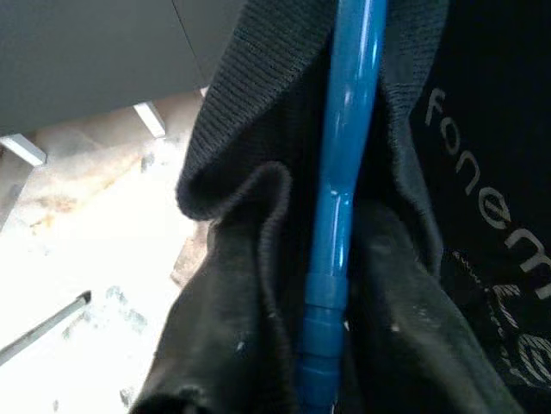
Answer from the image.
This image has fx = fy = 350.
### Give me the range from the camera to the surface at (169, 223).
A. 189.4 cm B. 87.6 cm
B

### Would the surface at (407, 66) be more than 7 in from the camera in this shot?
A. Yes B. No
B

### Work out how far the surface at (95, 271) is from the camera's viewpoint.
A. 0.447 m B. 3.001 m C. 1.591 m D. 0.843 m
D

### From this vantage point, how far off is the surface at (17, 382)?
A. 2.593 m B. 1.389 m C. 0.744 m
C

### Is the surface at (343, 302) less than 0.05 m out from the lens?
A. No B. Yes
A

